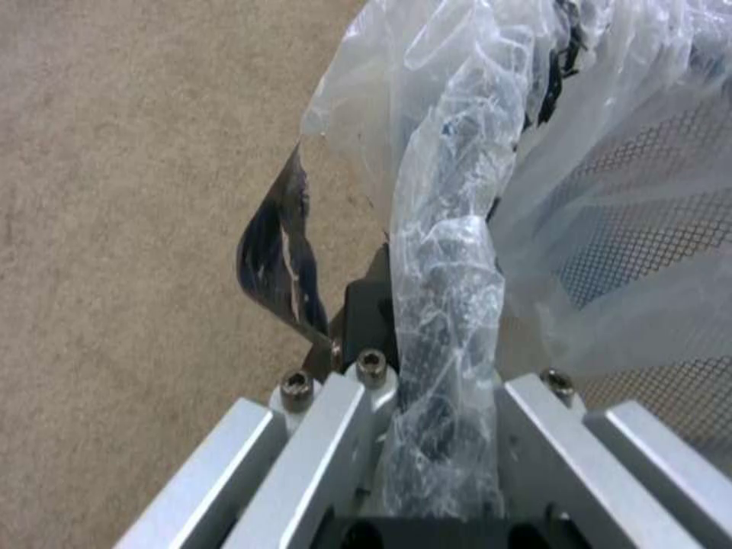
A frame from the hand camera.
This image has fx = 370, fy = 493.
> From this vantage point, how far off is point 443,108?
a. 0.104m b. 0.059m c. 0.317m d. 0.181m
a.
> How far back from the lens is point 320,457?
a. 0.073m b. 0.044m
a.
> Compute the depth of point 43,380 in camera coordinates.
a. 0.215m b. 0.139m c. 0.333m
c.
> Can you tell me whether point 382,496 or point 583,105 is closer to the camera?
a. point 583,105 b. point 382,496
b.
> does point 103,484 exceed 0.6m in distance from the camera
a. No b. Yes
a.
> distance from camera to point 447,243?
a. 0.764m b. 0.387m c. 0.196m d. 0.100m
d.
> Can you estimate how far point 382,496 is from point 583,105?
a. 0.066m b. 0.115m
b.
